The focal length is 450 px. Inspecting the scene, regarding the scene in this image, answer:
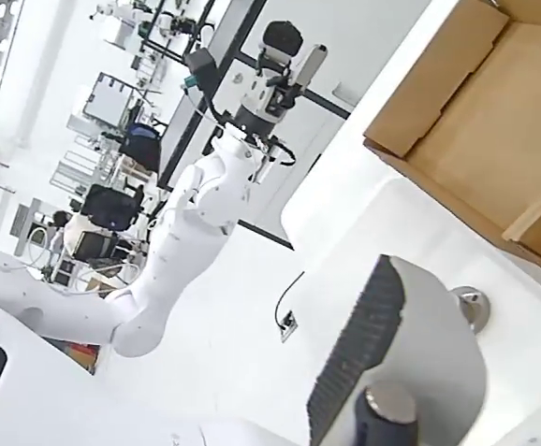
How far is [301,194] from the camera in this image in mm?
941

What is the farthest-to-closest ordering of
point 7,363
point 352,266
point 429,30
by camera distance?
1. point 429,30
2. point 352,266
3. point 7,363

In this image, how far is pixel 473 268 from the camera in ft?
1.713

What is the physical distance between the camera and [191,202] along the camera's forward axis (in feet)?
2.198

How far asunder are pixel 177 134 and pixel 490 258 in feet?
2.776

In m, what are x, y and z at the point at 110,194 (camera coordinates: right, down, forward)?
(-1.452, -0.265, 3.873)

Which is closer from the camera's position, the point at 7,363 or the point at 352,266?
the point at 7,363

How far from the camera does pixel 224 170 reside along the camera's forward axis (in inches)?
26.00

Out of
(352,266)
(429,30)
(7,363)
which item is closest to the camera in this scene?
(7,363)

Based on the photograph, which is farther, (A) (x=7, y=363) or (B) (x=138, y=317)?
(B) (x=138, y=317)

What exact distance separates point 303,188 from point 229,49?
36.5cm

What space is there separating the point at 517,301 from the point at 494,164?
0.560 ft

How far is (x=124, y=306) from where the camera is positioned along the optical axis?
2.447 feet

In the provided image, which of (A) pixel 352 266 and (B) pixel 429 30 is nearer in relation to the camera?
(A) pixel 352 266

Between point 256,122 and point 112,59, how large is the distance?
636.6 cm

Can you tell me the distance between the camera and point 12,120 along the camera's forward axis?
6143mm

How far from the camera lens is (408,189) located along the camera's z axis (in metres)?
0.671

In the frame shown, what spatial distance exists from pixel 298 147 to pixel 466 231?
67.2cm

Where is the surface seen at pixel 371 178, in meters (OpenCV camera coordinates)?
(0.143, -0.067, 0.762)

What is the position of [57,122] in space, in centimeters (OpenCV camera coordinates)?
(-315.5, -151.8, 625.5)

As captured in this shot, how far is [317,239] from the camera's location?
2.679ft

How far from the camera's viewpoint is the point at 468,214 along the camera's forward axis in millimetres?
505

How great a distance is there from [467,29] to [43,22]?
6.764 m
